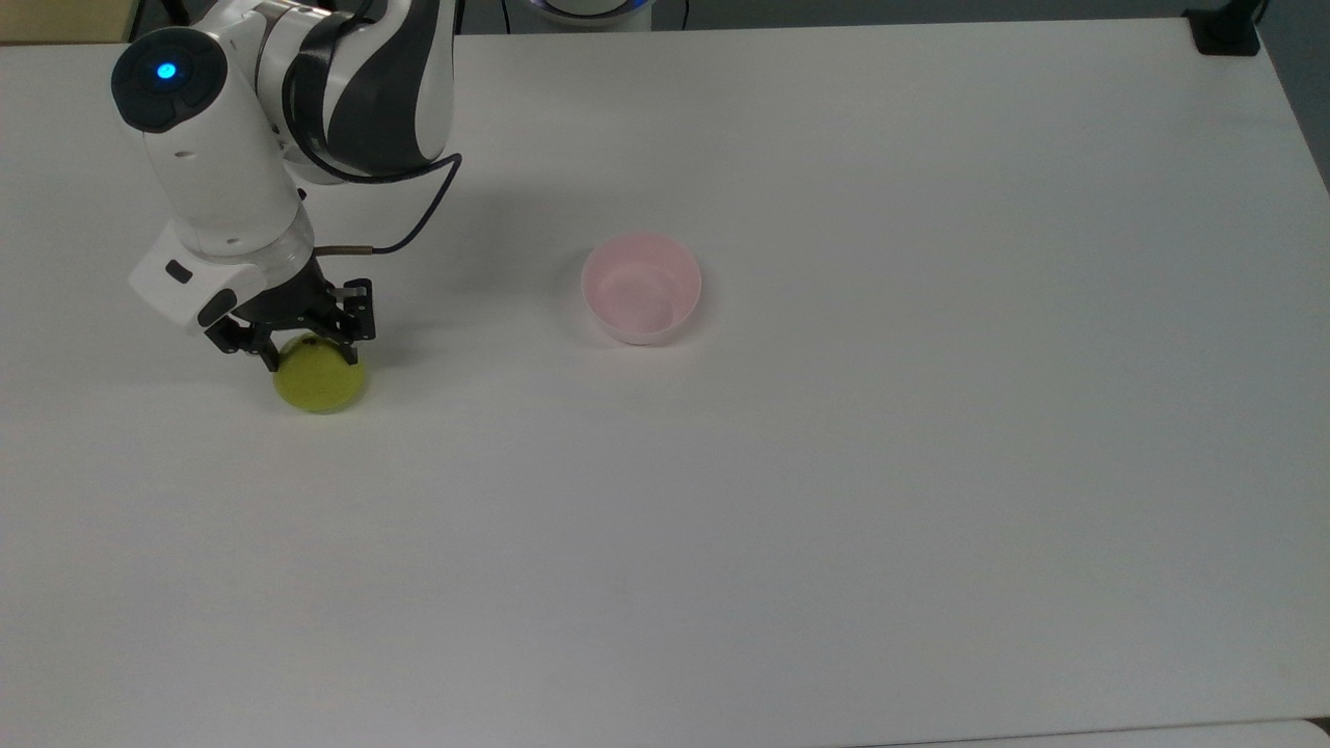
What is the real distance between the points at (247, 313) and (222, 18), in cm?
22.6
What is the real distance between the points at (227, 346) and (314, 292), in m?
0.12
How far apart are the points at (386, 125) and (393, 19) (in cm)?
7.1
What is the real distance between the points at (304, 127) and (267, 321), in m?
0.18
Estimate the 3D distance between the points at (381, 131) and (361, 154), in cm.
2.8
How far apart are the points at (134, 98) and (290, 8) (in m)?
0.13
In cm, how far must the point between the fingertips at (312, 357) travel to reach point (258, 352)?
5.4
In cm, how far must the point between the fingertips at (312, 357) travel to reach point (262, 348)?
5.6
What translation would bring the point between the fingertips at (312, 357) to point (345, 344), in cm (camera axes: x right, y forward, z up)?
4.3, -3.6, 1.1
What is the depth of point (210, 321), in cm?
65.8
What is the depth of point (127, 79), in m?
0.54
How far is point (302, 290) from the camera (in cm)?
72.2
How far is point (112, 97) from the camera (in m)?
0.55
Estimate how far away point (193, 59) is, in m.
0.55
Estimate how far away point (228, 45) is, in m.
0.56
